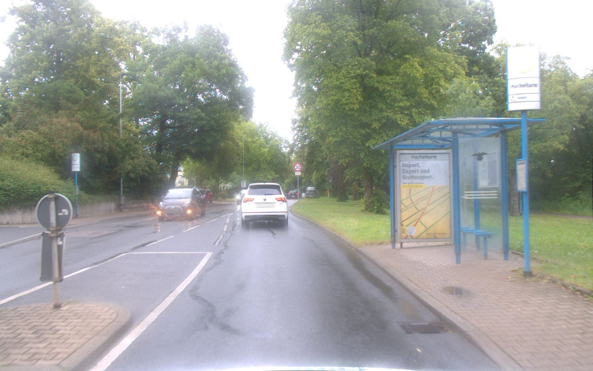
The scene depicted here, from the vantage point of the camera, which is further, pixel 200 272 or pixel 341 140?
pixel 341 140

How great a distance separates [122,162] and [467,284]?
93.8 feet

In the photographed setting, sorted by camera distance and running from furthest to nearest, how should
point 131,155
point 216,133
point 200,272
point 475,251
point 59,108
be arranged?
point 216,133 → point 131,155 → point 59,108 → point 475,251 → point 200,272

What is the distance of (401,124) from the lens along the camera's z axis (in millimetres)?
22920

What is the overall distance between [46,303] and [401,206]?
24.8 feet

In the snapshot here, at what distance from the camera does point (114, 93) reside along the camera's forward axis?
35.2 metres

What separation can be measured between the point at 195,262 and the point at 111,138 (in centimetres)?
2425

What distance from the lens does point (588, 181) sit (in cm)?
4698

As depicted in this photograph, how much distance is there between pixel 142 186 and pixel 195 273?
101 feet

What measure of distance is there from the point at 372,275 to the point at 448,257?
6.06 ft

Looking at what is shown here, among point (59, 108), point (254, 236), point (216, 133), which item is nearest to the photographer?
point (254, 236)

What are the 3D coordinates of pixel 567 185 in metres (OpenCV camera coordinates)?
(25.93, 0.26, 48.65)

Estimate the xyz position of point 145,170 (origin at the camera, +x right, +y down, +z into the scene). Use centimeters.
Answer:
(-1136, -84, 3629)

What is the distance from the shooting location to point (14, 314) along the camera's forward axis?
5.48 meters

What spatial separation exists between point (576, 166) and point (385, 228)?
129ft

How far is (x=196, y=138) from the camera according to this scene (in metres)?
42.1

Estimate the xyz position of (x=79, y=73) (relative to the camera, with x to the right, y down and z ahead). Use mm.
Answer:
(-15598, -7268, 34993)

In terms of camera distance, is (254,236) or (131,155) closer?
(254,236)

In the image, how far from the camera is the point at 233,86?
43.9 metres

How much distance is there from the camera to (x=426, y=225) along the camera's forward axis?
11404 mm

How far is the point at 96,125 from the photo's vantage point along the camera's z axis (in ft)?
93.7

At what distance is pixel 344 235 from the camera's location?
1439 cm

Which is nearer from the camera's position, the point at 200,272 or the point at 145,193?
the point at 200,272
